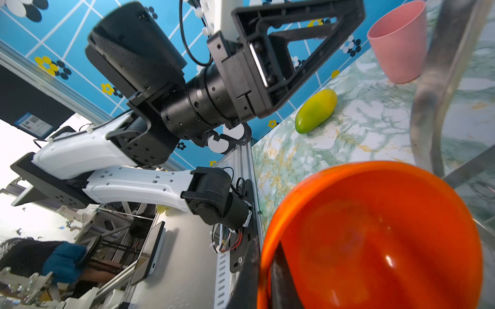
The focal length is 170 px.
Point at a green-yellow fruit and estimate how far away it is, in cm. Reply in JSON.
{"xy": [315, 112], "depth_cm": 39.7}
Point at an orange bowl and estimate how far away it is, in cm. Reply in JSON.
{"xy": [373, 228], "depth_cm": 11.5}
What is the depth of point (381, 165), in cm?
7.3
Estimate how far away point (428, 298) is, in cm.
9.6
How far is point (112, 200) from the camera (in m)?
0.33
